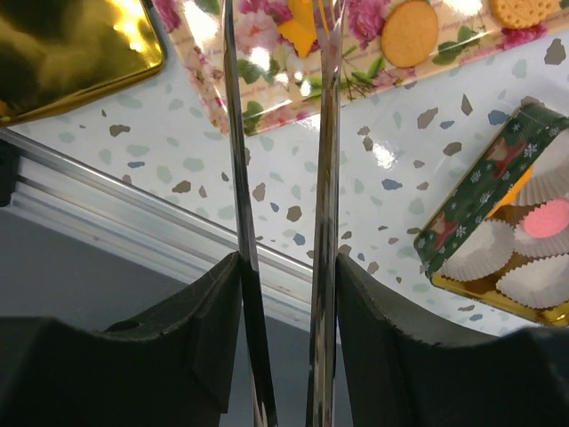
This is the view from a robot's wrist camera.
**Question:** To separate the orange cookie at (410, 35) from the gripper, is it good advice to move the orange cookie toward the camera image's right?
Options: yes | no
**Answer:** yes

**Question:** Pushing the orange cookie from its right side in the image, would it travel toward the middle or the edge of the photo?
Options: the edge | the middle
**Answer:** the middle

